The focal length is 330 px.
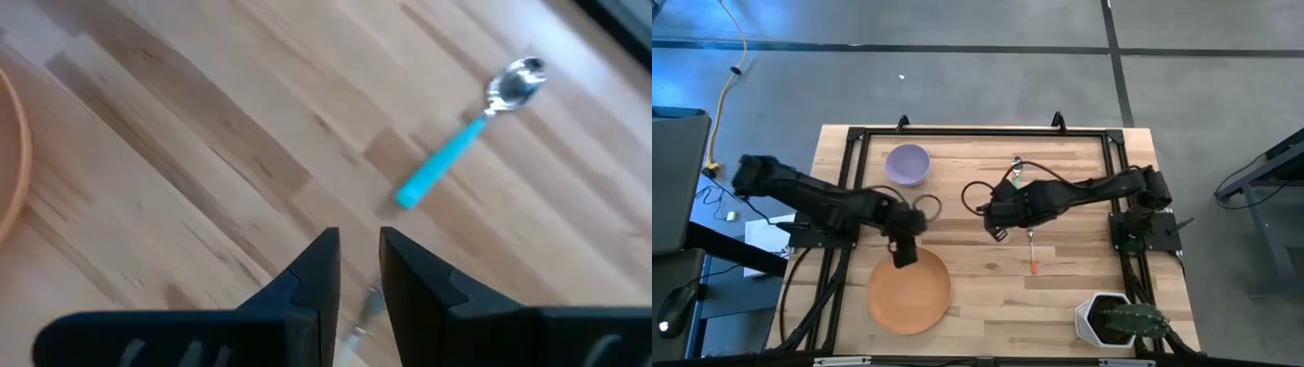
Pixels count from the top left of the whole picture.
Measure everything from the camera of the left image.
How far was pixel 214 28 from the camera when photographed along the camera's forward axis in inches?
12.08

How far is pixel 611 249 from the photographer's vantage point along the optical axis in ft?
1.07

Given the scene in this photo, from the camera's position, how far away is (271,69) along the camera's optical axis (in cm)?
30.8

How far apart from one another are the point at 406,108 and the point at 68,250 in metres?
0.32

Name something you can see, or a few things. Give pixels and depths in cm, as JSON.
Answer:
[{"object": "teal-handled spoon", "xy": [447, 153], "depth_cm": 30.8}]

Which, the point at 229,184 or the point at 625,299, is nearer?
the point at 229,184

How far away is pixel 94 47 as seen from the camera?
292 millimetres

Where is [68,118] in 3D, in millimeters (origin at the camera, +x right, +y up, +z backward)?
(-227, 58, -283)

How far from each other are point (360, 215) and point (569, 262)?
0.692ft

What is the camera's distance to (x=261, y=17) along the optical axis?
1.027ft

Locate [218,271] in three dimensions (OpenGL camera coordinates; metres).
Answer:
(-0.096, -0.074, -0.282)

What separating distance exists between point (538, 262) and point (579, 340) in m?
0.34

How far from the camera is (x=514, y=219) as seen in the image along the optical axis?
0.32 m

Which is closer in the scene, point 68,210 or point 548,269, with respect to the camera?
point 68,210

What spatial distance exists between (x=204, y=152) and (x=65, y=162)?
115 mm

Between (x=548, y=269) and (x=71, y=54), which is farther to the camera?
(x=548, y=269)

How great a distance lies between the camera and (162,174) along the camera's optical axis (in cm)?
28.6

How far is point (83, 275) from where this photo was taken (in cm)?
27.0
